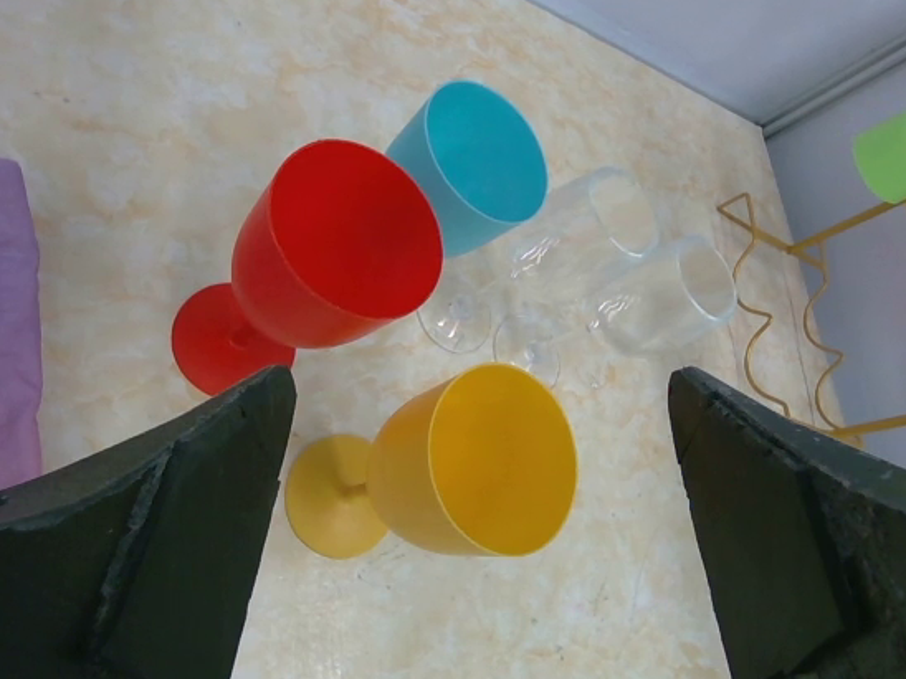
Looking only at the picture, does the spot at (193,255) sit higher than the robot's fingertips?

yes

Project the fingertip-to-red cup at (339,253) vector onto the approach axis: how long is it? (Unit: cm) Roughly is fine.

15 cm

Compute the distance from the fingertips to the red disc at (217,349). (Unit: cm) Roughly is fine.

28 cm

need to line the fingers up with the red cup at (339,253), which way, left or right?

left

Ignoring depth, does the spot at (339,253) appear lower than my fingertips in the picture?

no

